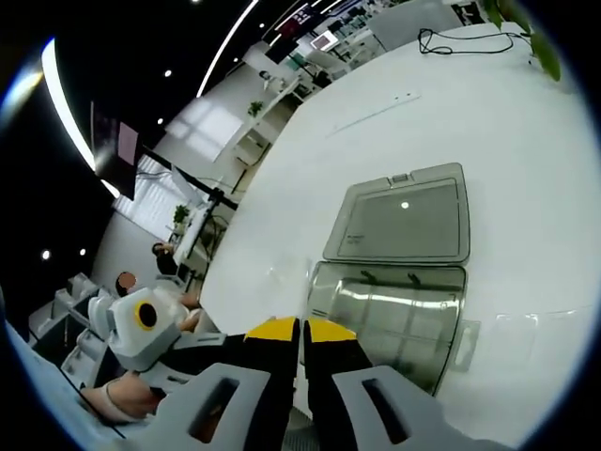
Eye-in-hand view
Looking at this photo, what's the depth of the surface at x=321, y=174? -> 42 centimetres.
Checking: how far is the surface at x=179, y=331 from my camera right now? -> 17 centimetres.
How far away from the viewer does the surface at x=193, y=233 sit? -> 82 centimetres.
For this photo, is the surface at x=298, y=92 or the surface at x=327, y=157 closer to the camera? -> The surface at x=327, y=157.
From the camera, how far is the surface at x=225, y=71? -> 415 centimetres.
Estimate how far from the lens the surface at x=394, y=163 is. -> 27 centimetres.
